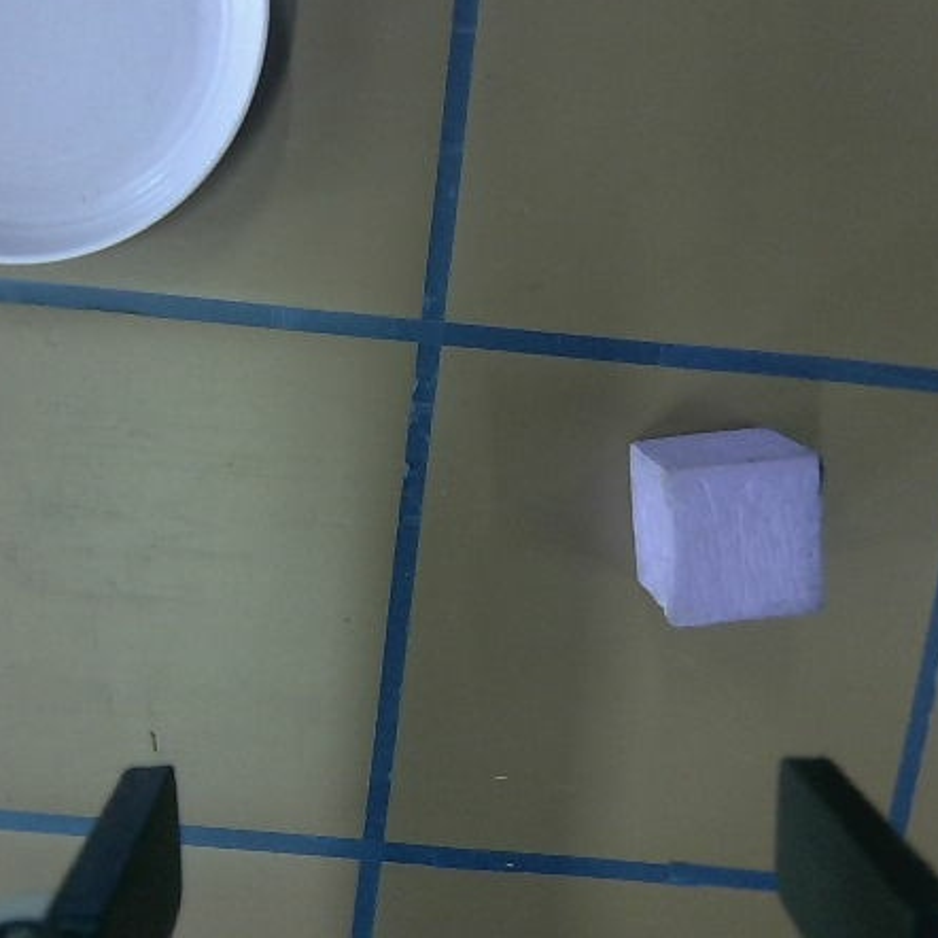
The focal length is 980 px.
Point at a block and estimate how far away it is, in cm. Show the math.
Position in the image: (724, 501)
Edge pixels: (634, 533), (820, 520)
Apparent span = √((820 − 634)² + (533 − 520)²) = 186 px
Physical span ≈ 7.6 cm
Distance from the camera = focal length × physical span / apparent span = 980 × 7.6 / 186 = 40.0 cm
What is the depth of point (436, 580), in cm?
43.1
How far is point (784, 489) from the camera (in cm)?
36.5
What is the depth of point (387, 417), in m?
0.419
